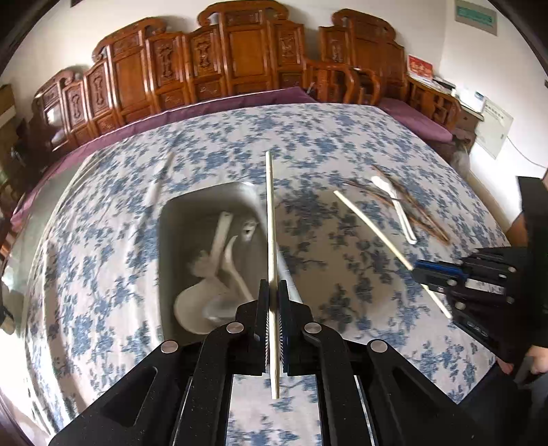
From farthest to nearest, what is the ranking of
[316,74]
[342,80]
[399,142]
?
[316,74], [342,80], [399,142]

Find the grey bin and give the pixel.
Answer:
(163,247)

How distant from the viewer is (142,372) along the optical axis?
4.9 cm

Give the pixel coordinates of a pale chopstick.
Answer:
(270, 219)

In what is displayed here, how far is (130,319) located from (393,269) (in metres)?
0.338

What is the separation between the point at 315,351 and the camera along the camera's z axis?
6.9 centimetres

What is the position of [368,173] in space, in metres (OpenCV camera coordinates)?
(0.177, -0.094, 0.364)

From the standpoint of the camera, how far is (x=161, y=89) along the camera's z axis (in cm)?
92.5

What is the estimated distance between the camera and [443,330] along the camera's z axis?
0.574ft

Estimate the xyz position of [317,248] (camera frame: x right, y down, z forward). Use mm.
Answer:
(55, 32, 261)

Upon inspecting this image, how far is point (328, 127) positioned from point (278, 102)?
555 millimetres

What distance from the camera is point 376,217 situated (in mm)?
294

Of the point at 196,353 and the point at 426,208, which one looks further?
the point at 426,208

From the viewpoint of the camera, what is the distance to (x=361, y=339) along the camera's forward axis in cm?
18.5

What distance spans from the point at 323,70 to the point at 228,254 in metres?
1.011

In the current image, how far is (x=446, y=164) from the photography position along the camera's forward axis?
16.57 inches

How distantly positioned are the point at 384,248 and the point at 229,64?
123.1cm

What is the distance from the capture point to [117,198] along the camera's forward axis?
1.105 ft

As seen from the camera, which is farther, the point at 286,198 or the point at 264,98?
the point at 264,98
